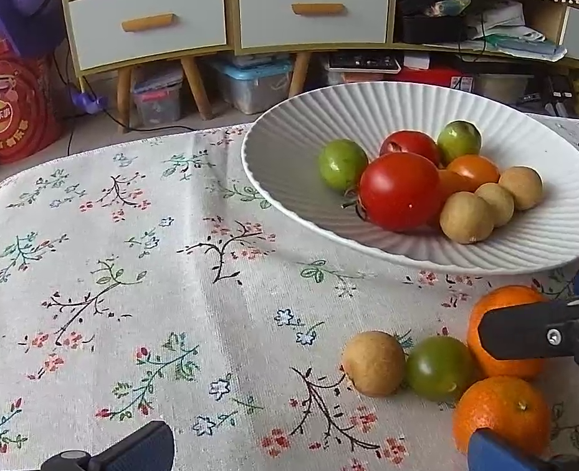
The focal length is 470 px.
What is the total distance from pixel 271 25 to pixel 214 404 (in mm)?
1017

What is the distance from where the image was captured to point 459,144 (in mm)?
262

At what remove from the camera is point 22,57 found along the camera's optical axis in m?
0.95

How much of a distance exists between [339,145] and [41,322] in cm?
18.0

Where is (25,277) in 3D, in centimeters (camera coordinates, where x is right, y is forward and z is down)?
(-15.4, 23.9, 1.8)

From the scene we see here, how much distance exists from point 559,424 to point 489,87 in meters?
1.26

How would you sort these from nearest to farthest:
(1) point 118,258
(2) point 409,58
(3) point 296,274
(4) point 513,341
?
(4) point 513,341
(3) point 296,274
(1) point 118,258
(2) point 409,58

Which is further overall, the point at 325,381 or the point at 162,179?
the point at 162,179

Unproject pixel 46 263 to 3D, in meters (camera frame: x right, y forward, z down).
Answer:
(-0.143, 0.247, 0.011)

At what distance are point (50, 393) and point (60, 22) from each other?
111.9 centimetres

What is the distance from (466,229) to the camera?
0.20 meters

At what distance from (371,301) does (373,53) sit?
107.8 centimetres

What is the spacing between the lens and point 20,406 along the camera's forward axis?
17.1 cm

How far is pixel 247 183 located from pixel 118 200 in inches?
3.39

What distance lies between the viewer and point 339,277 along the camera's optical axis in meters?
0.22

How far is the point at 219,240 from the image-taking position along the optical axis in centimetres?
24.3

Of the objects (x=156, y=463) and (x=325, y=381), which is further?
(x=325, y=381)

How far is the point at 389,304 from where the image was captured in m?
0.21

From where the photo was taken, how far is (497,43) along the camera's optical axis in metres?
1.08

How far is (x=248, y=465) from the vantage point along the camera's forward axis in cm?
15.1

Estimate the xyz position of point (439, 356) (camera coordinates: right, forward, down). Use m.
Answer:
(0.056, 0.163, 0.044)

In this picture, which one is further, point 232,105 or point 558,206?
point 232,105

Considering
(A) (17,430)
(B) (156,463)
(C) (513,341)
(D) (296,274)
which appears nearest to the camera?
(B) (156,463)
